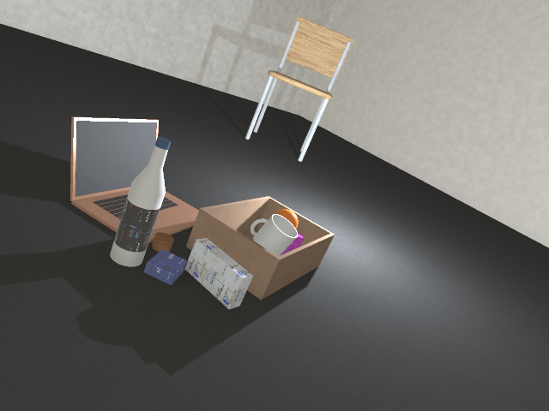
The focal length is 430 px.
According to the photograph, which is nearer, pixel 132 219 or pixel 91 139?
pixel 132 219

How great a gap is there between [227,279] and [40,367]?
42.6 cm

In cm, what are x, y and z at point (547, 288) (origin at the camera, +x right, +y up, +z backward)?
(140.8, -43.3, -230.1)

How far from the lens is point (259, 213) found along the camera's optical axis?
4.701 feet

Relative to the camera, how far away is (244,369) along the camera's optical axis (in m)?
0.809

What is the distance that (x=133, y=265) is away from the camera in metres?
0.965

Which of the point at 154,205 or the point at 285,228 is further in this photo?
the point at 285,228

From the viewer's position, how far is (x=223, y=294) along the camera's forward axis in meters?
0.974

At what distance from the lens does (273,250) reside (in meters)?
1.139

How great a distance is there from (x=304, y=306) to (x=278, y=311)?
0.328 ft

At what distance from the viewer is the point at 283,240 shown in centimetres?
112.4

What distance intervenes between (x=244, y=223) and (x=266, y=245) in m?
0.249

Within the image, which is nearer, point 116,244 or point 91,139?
point 116,244

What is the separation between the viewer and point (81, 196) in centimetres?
113.8

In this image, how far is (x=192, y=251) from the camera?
1029mm

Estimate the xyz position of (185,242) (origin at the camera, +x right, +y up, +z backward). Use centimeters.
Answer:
(-24.7, -10.4, -117.5)

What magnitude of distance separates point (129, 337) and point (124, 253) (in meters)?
0.239
